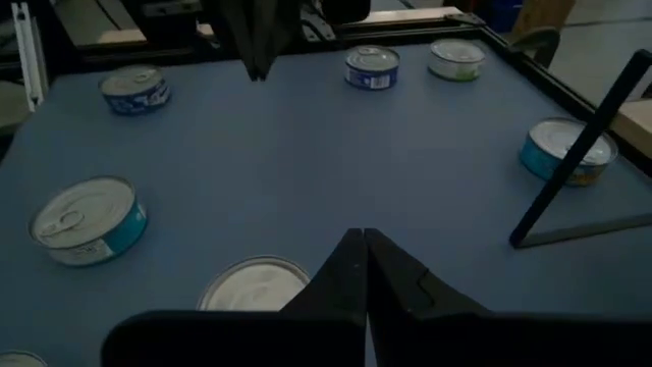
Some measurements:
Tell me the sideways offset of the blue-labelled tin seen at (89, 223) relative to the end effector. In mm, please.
Roughly 217 millimeters left.
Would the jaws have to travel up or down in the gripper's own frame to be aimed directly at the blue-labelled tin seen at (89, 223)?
You'd move down.
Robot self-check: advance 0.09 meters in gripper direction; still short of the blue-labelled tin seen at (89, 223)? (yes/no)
yes
